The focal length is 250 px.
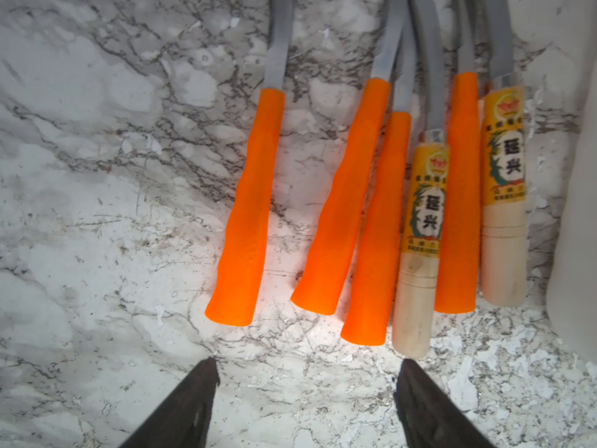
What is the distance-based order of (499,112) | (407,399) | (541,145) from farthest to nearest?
1. (541,145)
2. (499,112)
3. (407,399)

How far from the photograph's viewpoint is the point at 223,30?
0.531 feet

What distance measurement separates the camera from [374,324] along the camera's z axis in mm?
166

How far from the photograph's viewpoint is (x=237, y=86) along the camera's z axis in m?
0.17

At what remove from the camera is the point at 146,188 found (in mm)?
174

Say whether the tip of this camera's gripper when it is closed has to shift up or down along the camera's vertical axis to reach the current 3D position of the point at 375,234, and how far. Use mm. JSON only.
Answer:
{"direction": "up", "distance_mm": 46}

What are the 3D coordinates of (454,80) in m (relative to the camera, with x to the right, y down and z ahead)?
(0.100, -0.086, 0.162)

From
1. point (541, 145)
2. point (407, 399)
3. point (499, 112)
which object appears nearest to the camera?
point (407, 399)

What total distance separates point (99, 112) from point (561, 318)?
33.6 centimetres

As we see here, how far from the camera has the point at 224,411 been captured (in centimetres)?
19.5

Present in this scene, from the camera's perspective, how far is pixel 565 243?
0.17m

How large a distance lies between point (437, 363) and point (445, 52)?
0.21 m

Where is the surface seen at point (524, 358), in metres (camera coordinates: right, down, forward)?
(0.175, 0.097, 0.190)

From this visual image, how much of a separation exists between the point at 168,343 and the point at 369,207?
0.17 m

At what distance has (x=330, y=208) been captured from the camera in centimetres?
16.4

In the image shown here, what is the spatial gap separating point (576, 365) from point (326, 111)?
26.4 centimetres

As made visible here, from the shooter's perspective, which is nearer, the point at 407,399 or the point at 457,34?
the point at 407,399

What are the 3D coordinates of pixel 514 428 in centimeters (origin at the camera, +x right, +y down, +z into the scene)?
(17.4, 15.4, 19.7)

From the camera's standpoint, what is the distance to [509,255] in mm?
157

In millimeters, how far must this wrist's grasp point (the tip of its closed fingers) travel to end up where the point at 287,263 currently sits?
91

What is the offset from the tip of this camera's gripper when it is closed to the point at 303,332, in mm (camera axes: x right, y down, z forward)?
(3, 25, 93)

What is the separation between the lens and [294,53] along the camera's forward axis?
164 mm

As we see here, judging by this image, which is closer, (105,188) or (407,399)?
(407,399)

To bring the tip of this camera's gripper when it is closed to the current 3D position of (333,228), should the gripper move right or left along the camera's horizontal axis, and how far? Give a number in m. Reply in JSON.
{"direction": "right", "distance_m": 0.022}

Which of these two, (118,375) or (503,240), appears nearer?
(503,240)

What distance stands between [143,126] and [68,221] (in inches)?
3.24

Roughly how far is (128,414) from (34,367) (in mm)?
77
